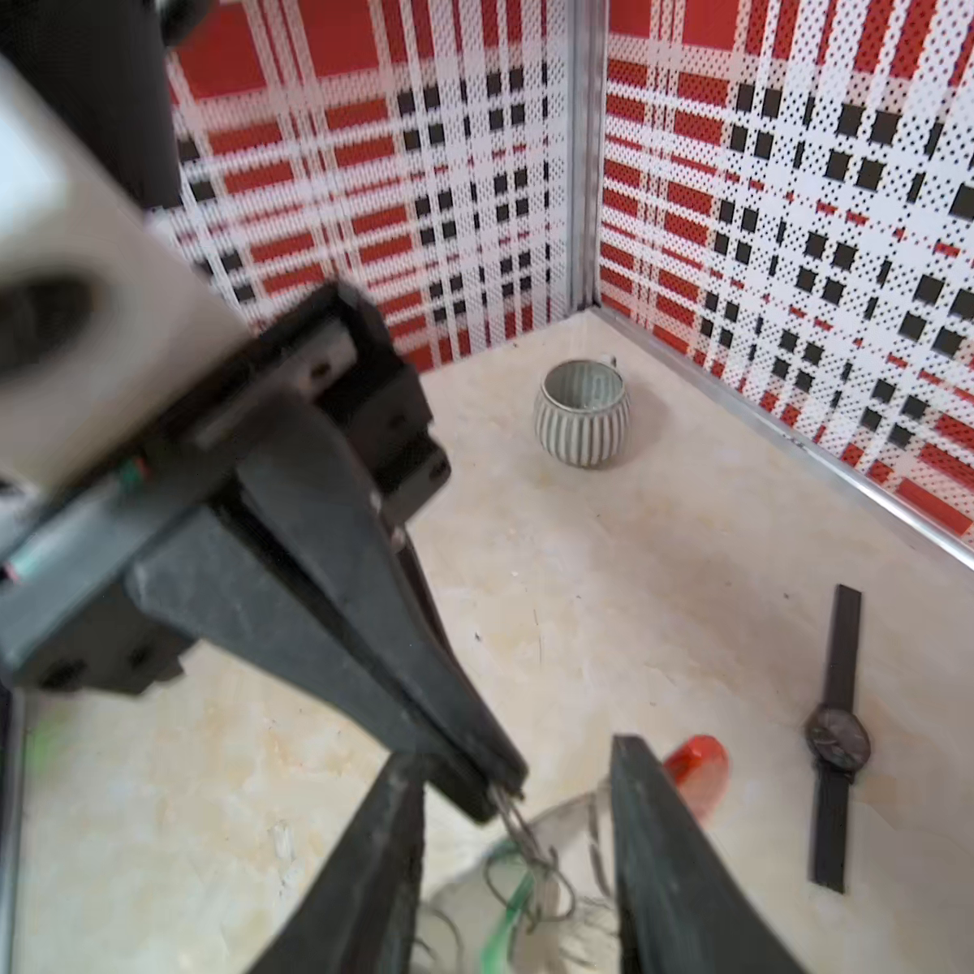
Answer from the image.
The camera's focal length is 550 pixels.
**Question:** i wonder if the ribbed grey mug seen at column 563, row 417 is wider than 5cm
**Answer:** yes

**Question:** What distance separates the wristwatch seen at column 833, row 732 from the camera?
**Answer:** It's about 38.0cm away.

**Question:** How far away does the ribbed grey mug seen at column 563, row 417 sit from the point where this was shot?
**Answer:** About 54.1cm from the camera.

